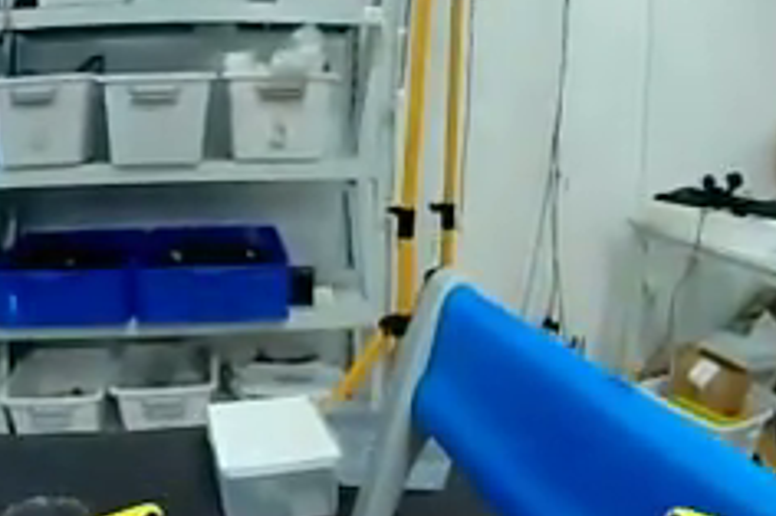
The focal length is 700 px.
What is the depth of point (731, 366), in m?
2.06
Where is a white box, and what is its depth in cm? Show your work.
Location: (277, 451)
Endpoints: (219, 469), (337, 453)
Size in the image = sqrt((337 - 219)^2 + (469 - 453)^2) = 119 px
Physical size: about 10.0 cm
Depth = focal length * physical size / size in the image = 700 * 10.0 / 119 = 58.8 cm
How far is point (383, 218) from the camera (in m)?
1.89
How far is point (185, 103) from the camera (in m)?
1.60
